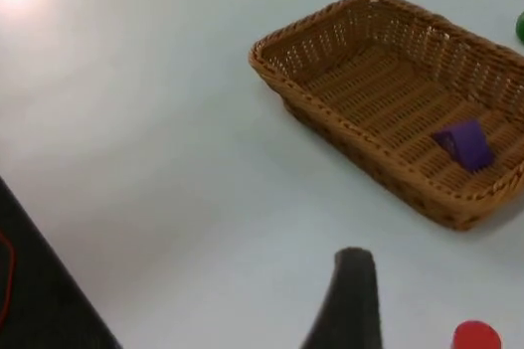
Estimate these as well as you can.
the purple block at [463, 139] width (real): 3.4 centimetres
